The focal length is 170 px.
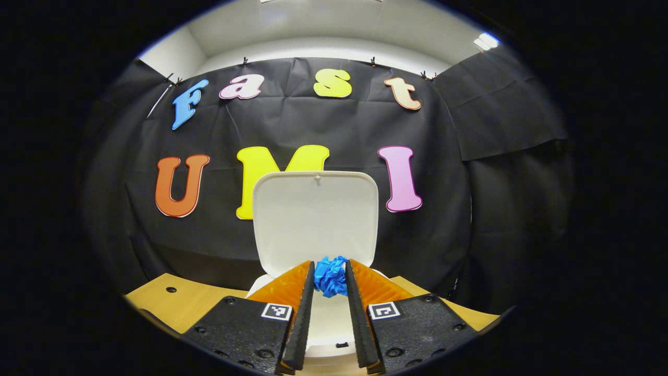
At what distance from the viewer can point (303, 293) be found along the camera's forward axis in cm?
8.5

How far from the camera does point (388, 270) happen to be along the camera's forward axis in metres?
0.65

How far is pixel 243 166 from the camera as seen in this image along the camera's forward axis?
0.53 meters

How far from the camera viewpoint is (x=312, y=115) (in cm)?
60.8

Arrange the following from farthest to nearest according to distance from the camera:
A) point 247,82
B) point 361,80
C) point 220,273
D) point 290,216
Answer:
point 361,80
point 247,82
point 220,273
point 290,216

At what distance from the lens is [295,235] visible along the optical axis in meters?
0.23

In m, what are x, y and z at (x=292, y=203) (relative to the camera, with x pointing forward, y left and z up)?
(0.222, 0.055, -0.016)

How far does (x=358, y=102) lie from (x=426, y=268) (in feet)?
2.99

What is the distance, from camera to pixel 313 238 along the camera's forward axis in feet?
0.75

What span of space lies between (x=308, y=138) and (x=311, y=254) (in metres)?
0.50

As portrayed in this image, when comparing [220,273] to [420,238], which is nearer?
[220,273]

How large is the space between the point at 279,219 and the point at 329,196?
7.8 centimetres

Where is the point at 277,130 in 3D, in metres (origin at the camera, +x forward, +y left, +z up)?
(0.573, 0.211, 0.274)

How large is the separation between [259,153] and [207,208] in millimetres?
296

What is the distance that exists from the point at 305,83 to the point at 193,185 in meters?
0.69

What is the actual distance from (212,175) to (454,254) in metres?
1.08

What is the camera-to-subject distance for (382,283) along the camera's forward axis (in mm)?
93

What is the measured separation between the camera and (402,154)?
2.035ft

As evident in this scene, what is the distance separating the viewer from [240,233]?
0.49 m

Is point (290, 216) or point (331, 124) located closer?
point (290, 216)

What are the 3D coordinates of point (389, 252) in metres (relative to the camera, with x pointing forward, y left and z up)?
(0.645, -0.242, -0.287)

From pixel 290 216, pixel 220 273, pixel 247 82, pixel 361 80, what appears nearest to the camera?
pixel 290 216
